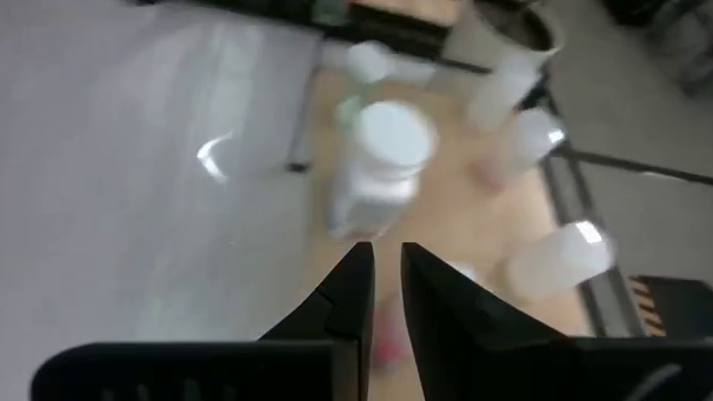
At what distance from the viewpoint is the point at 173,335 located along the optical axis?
1.046ft

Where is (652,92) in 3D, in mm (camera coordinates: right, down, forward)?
(1954, -714, 2483)

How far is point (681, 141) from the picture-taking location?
2.28m

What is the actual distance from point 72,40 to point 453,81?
0.43 meters

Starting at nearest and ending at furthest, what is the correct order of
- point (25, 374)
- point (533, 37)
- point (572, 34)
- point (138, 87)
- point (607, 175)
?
point (25, 374) < point (138, 87) < point (533, 37) < point (607, 175) < point (572, 34)

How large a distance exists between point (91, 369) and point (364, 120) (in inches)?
6.52

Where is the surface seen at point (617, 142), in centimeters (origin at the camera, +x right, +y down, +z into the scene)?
(144.0, -31.8, 208.5)

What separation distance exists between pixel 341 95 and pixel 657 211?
222.1 cm

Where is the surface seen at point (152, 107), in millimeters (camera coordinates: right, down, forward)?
(-227, -103, 425)

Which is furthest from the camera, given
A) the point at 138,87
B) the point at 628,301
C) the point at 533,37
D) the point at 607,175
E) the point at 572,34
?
the point at 572,34

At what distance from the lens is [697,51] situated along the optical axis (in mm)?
2646

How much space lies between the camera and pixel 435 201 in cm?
27.5

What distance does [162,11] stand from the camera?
50.3 centimetres

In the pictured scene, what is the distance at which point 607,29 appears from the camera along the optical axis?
2776 mm

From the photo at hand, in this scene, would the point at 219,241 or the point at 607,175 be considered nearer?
the point at 219,241

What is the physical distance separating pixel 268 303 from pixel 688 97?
11.045ft

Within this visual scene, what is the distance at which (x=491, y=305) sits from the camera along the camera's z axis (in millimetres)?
70

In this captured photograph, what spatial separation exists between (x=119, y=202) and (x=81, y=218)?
0.106 ft

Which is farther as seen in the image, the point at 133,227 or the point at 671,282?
the point at 671,282

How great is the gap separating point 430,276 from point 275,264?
307 mm

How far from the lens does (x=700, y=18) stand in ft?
8.63

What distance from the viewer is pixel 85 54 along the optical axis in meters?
0.43

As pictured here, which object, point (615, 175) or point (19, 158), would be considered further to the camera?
point (615, 175)
